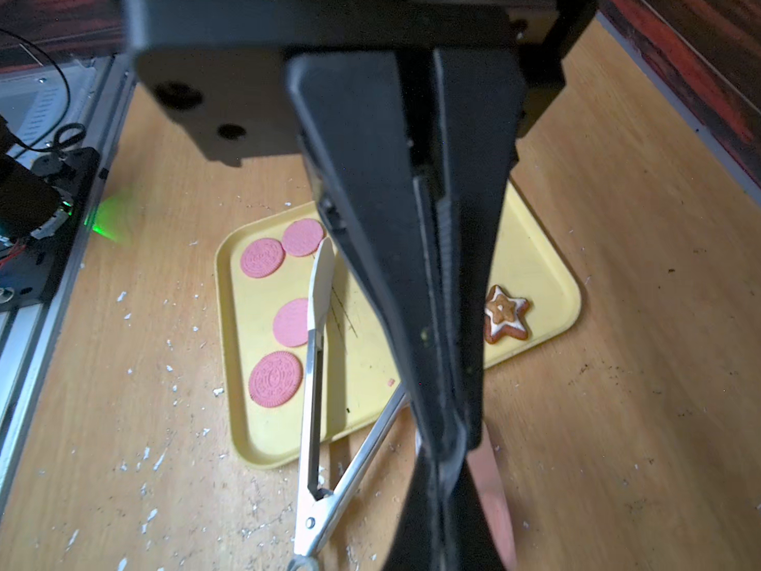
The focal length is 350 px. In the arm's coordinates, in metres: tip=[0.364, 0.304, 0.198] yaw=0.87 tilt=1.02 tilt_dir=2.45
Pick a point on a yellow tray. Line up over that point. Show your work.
Yellow tray: at (531, 274)
Where the gripper would land: (434, 457)
Offset right in the picture ≈ 0.089 m
Offset up in the picture ≈ 0.157 m
Picture right, in the arm's axes = (cos(yaw), sin(yaw)) = (cos(0.87), sin(0.87)) = (0.645, 0.764)
Picture up, in the arm's axes = (-sin(yaw), cos(yaw)) = (-0.764, 0.645)
Move = offset right · picture right + offset up · picture up = 0.089 · (0.645, 0.764) + 0.157 · (-0.764, 0.645) = (-0.063, 0.169) m
New position = tip + move = (0.364, 0.304) + (-0.063, 0.169) = (0.301, 0.473) m
Distance to move = √((-0.063)² + 0.169²) = 0.180 m
Lined up to begin with (within 0.02 m)? 0.180 ≥ 0.02, so no
